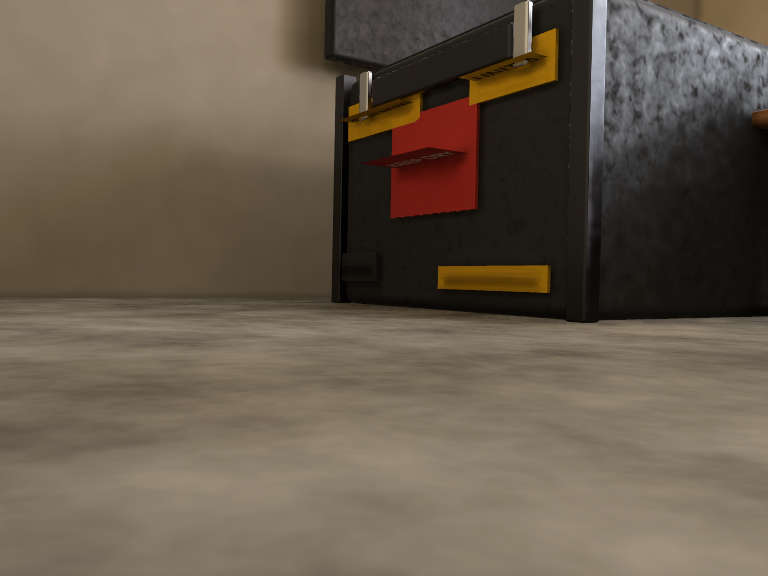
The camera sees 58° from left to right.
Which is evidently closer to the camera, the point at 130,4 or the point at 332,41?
the point at 130,4

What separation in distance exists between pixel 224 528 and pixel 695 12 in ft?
20.56

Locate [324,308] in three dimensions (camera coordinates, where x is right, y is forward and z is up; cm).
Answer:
(-21.4, 250.3, -7.4)

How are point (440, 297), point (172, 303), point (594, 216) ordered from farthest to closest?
1. point (172, 303)
2. point (440, 297)
3. point (594, 216)

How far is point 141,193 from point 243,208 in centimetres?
49.9

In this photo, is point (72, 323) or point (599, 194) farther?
point (599, 194)

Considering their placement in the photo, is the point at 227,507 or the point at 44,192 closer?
the point at 227,507

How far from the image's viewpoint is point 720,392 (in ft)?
2.37

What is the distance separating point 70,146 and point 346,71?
1.50m

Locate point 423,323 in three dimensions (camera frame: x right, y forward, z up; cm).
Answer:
(10.0, 176.1, -9.0)

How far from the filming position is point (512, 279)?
2.16 metres

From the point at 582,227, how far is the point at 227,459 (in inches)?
64.98

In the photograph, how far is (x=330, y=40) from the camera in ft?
11.48

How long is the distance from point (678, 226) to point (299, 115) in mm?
2112

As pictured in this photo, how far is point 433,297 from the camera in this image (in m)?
2.53

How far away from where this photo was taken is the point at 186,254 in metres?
3.33

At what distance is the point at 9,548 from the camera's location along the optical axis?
278 millimetres

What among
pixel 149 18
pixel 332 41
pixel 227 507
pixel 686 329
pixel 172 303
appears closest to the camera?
pixel 227 507

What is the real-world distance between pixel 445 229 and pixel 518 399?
1.85m

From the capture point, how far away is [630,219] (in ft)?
6.78

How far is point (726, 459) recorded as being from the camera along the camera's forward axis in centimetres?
44.4

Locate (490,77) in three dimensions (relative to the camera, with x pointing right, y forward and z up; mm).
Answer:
(345, 2256, 682)

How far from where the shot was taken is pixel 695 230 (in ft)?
7.38
